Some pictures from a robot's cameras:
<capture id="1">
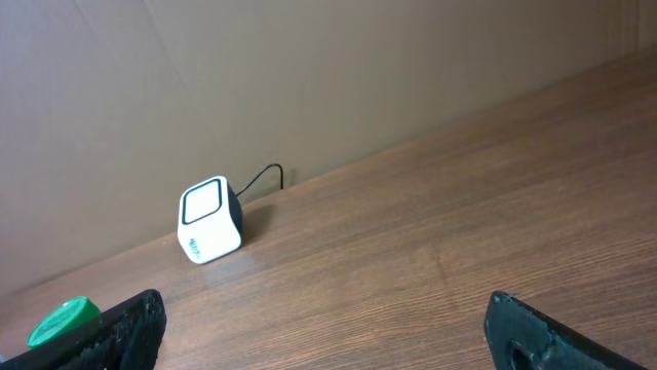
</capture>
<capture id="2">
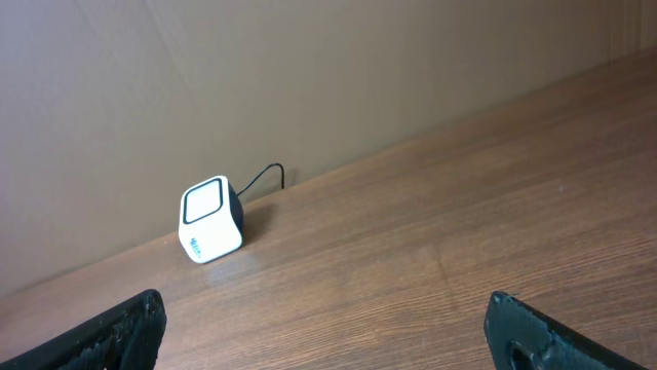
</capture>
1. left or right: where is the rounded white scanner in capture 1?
Left
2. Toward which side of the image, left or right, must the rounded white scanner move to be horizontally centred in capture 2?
Right
